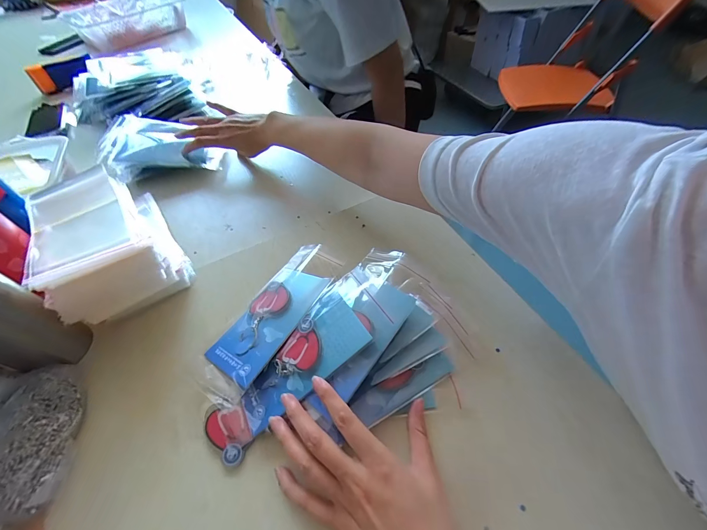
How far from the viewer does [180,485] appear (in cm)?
26.2

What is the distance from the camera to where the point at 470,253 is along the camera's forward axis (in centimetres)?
39.5

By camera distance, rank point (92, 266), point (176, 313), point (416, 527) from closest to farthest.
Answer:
point (416, 527), point (92, 266), point (176, 313)

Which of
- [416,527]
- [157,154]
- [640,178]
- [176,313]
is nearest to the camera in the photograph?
[640,178]

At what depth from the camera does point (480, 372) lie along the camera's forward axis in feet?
0.974

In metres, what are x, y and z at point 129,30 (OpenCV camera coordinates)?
(-0.810, -0.848, 1.119)

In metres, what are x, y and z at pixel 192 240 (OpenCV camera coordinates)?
(-0.231, -0.034, 0.443)

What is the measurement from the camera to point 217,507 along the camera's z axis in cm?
25.2

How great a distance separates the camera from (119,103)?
69.7 cm

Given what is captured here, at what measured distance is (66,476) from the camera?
263 mm

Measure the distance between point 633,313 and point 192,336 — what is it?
0.387 m

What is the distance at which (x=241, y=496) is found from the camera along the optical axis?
0.254 metres

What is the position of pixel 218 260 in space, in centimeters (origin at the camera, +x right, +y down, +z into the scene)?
(-18.0, -0.6, 41.3)

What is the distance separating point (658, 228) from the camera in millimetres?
170

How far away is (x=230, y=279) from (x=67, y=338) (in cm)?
17.2

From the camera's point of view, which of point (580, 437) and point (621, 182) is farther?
point (580, 437)

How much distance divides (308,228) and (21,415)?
340 mm

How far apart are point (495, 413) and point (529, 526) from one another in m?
0.078

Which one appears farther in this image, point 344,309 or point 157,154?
point 157,154

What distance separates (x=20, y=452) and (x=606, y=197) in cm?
48.3

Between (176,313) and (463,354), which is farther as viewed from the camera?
(176,313)

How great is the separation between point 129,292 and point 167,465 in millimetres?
180

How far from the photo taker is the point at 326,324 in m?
0.307
